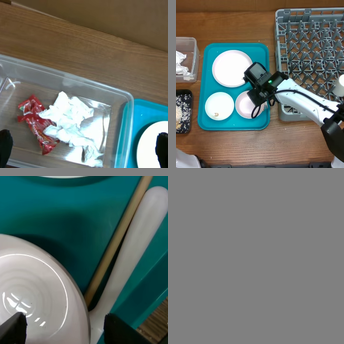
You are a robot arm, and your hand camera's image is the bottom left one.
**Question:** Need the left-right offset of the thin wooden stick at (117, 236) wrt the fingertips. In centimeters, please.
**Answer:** Should be 4.1 centimeters right.

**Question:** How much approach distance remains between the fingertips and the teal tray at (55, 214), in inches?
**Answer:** Close to 2.7 inches.

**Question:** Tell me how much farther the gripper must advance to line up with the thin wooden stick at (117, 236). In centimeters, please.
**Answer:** Around 5.5 centimeters forward.

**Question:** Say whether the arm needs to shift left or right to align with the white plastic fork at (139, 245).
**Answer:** Right, I think.

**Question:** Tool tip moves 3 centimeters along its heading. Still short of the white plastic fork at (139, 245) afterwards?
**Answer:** Yes

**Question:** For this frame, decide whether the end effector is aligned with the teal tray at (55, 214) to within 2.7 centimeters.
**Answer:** No

